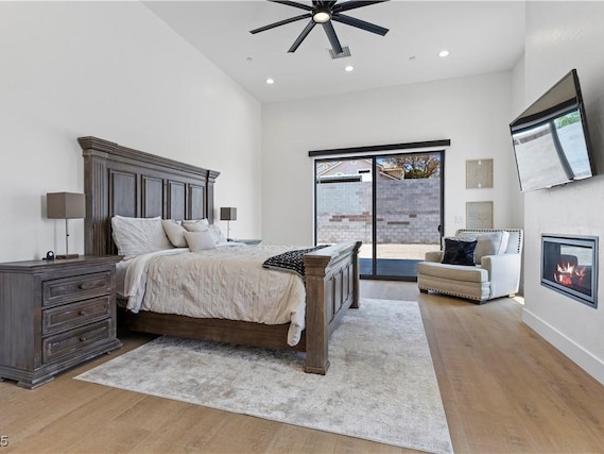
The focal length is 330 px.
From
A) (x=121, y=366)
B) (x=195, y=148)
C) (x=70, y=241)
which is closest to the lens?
(x=121, y=366)

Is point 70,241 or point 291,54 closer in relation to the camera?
point 70,241

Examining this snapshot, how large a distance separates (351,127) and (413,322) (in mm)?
4110

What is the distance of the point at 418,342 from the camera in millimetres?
3020

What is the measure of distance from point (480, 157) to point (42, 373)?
6.40 m

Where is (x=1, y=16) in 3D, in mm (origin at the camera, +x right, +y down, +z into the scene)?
(-2245, -1570, 2398)

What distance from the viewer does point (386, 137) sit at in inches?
247

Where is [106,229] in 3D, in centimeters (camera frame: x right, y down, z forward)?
(-195, 2, 324)

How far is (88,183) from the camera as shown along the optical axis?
10.1 ft

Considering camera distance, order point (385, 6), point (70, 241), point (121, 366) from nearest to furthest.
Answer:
point (121, 366) → point (70, 241) → point (385, 6)

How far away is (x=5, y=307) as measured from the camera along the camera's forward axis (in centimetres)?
219

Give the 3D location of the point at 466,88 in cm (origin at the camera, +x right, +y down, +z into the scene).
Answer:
(283, -239, 591)

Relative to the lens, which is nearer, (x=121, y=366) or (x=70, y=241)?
(x=121, y=366)

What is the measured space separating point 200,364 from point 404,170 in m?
5.20

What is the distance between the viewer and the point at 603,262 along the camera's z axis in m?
2.42

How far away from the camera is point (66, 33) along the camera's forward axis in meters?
2.91

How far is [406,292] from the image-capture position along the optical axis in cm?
523

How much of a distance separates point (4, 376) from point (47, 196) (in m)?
1.32

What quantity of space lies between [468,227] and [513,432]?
4.67 m

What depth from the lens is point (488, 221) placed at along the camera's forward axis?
19.0 feet

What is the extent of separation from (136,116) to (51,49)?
104 cm

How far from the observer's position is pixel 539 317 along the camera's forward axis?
133 inches

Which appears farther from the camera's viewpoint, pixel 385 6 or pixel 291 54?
pixel 291 54
